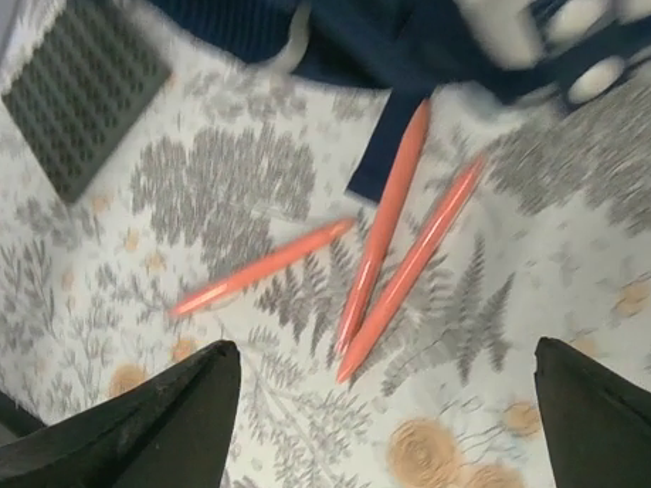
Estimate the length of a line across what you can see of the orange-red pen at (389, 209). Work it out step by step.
Real size ≈ 14.7 cm
Opposite edges: (340, 354), (427, 100)
Apparent size = √((427 - 340)² + (354 - 100)²) = 268 px
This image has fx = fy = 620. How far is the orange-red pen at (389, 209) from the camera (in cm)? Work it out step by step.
Depth = focal length × real size / apparent size = 620 × 14.7 / 268 = 34.0 cm
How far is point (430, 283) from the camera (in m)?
0.328
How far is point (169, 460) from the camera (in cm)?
10.3
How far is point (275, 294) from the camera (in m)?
0.370
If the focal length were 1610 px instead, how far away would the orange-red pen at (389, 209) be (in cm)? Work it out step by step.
Depth = focal length × real size / apparent size = 1610 × 14.7 / 268 = 88.3 cm
